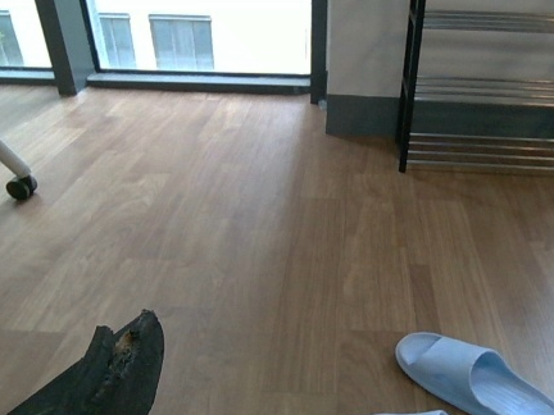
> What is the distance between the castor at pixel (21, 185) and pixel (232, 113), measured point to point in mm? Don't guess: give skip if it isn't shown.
Roughly 665 mm
